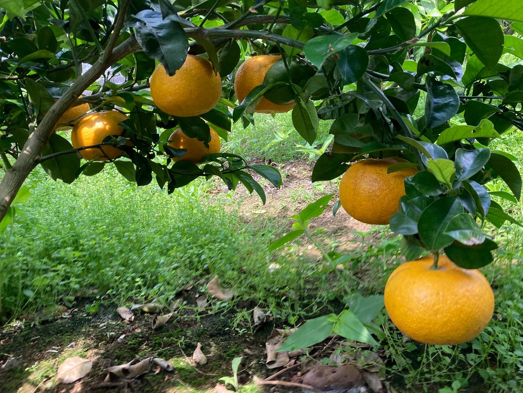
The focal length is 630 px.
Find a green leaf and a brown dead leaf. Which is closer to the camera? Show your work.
Green leaf: pixel (162, 39), depth ≈ 57.9 cm
Brown dead leaf: pixel (73, 369), depth ≈ 98.7 cm
Compare the depths: 57.9 < 98.7
Closer to the camera: green leaf
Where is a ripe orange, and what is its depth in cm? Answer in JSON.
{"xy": [438, 301], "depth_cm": 52.3}
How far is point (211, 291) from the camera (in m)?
1.256
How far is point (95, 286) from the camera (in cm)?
132.8
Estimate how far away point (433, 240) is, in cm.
50.7
